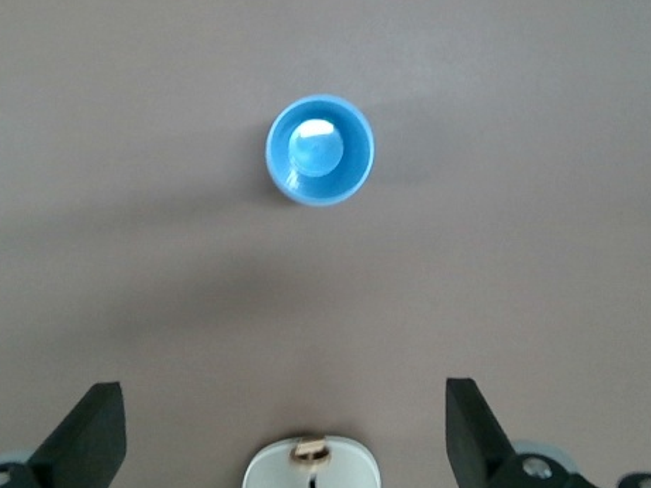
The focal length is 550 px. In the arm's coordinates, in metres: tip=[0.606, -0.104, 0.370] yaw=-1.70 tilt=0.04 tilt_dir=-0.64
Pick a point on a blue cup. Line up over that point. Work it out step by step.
Blue cup: at (319, 152)
Spot straight below the gripper: (299, 220)
Gap right in the picture ≈ 0.020 m
Gap up in the picture ≈ 0.066 m
Picture right, in the arm's axes = (cos(yaw), sin(yaw)) = (cos(-1.70), sin(-1.70)) = (-0.129, -0.992)
Picture up, in the arm's axes = (-sin(yaw), cos(yaw)) = (0.992, -0.129)
Move = gap right × picture right + gap up × picture up = 0.020 × (-0.129, -0.992) + 0.066 × (0.992, -0.129) = (0.063, -0.028) m
New position = tip + move = (0.606, -0.104) + (0.063, -0.028) = (0.669, -0.132) m
Length of the move = √(0.063² + (-0.028)²) = 0.069 m
Lined up already (within 0.02 m)? 0.069 ≥ 0.02, so no
